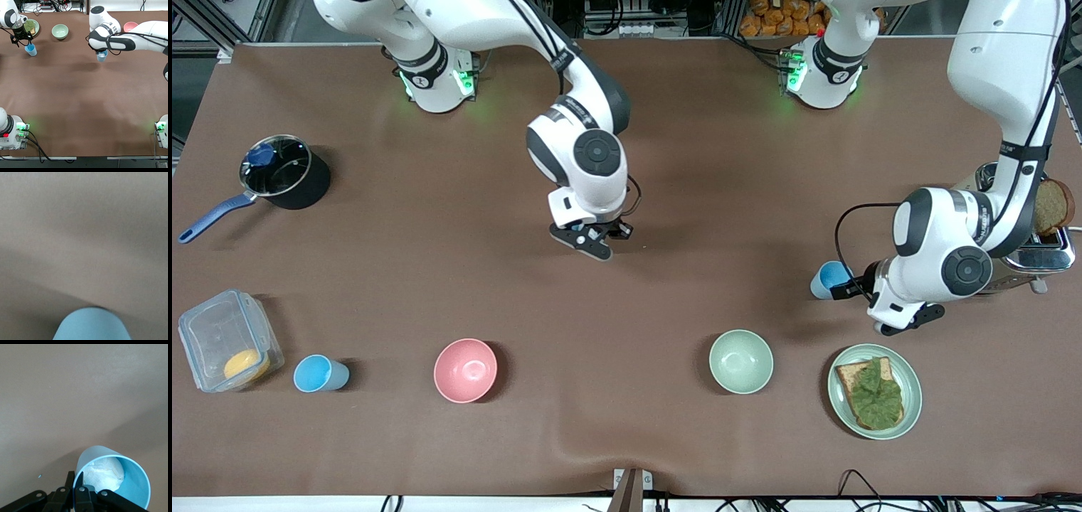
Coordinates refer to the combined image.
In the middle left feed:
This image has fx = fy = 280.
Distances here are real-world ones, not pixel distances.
how far is it the point at column 116, row 223 to the point at column 28, row 263
Roughly is fine.
Answer:
7 centimeters
What is the distance between the point at column 116, row 263 and the point at column 1, row 195, measured point to point? Roughly is fine.
Answer:
10 centimeters
how far apart the point at column 29, row 192 and the point at column 97, row 330
Roughly is fine.
Answer:
11 centimeters
Quick one: depth of the point at column 32, row 251? Roughly is fine.
Answer:
21 centimeters
